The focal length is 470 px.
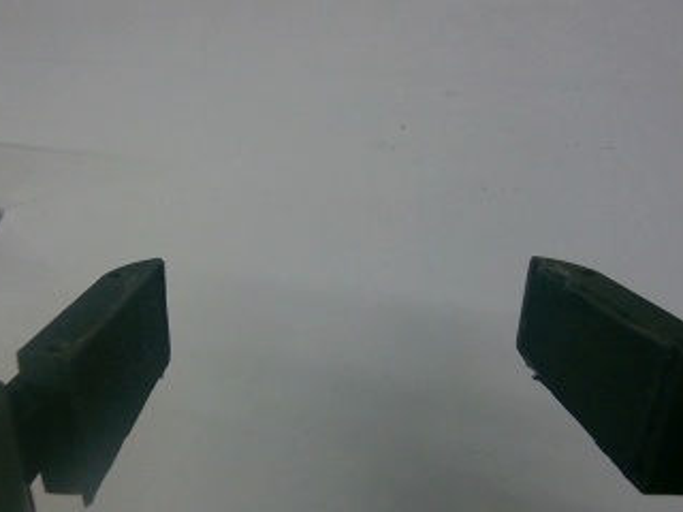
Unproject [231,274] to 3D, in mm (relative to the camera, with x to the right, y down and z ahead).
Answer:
(-46, 7, 189)

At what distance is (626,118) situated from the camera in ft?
0.774

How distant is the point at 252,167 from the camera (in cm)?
22.8

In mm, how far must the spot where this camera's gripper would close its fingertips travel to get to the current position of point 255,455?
71

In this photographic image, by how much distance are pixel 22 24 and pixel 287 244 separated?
0.341 metres

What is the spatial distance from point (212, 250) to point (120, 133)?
0.368 feet

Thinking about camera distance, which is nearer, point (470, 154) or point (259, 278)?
point (259, 278)

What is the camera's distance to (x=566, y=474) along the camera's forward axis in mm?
141

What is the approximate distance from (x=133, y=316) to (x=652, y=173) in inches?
8.73

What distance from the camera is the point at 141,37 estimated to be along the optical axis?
32.3 centimetres

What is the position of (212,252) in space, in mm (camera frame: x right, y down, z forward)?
(-56, -1, 196)

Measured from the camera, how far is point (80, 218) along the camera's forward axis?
213mm

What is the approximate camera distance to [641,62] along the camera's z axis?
262mm

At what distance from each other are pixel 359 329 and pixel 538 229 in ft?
0.284

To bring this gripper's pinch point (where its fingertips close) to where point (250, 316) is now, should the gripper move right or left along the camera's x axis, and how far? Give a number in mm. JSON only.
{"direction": "left", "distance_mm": 34}

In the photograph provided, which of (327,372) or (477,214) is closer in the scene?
(327,372)

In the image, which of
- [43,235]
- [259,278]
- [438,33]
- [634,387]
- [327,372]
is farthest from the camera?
[438,33]

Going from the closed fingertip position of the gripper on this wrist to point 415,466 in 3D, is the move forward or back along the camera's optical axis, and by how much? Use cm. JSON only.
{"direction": "forward", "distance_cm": 3.0}

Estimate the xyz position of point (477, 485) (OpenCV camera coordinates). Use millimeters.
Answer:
(39, 67, 139)

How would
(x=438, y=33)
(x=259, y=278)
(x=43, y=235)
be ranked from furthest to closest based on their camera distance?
(x=438, y=33) > (x=43, y=235) > (x=259, y=278)

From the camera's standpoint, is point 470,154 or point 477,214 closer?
point 477,214

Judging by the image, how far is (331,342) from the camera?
0.553ft

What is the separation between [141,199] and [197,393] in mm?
108

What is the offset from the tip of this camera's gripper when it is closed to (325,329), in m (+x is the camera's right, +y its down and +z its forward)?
(-0.005, 0.021, 0.059)

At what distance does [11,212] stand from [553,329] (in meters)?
0.244

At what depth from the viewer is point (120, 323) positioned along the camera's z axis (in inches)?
2.89

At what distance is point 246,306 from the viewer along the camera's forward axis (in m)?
0.179
